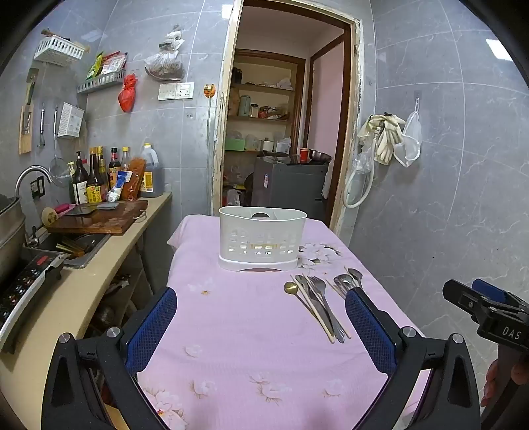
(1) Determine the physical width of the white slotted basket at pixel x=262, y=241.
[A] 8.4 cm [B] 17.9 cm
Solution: [B] 17.9 cm
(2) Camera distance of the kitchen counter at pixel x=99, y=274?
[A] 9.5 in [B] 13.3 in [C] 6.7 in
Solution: [B] 13.3 in
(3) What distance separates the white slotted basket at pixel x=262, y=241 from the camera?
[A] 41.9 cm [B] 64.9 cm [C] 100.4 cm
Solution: [A] 41.9 cm
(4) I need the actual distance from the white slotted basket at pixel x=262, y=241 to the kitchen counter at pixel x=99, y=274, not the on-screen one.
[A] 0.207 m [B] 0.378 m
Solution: [B] 0.378 m
